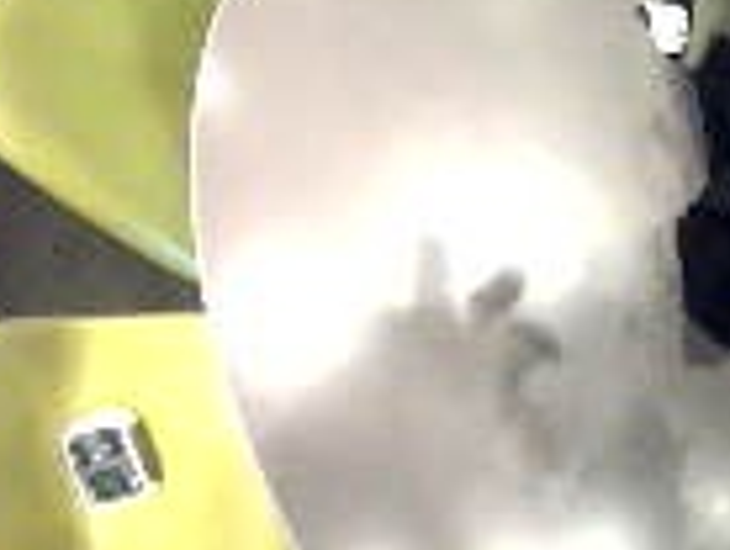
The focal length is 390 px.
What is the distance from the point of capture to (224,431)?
1.613 ft

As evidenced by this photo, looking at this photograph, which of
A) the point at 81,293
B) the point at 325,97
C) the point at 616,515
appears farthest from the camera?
the point at 81,293

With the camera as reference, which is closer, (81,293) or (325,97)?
(325,97)

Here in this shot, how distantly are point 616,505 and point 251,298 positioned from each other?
8.34 inches

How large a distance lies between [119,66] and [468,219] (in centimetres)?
34.1

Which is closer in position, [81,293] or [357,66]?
[357,66]

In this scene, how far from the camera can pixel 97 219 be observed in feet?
1.04

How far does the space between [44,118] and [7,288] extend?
56.98 inches

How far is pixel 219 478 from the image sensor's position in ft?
1.56

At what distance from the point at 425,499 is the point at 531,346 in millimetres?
88

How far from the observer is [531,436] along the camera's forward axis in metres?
0.17

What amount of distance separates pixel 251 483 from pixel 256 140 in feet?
1.46

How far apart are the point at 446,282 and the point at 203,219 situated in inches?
5.18

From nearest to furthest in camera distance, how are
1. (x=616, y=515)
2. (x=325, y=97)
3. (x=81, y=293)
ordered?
(x=616, y=515) → (x=325, y=97) → (x=81, y=293)

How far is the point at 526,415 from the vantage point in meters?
0.17

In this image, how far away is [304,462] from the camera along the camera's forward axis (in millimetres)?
179

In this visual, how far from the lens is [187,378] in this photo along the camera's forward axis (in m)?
0.51

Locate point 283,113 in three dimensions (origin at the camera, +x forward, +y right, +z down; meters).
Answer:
(0.221, -0.041, -0.091)

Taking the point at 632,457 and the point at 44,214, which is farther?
the point at 44,214

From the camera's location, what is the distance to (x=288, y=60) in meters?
0.23

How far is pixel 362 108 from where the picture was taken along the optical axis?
21.6 centimetres

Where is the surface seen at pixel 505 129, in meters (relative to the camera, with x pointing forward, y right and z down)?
(0.206, 0.071, -0.076)

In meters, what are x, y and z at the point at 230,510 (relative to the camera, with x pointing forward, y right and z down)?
(0.462, -0.183, 0.324)
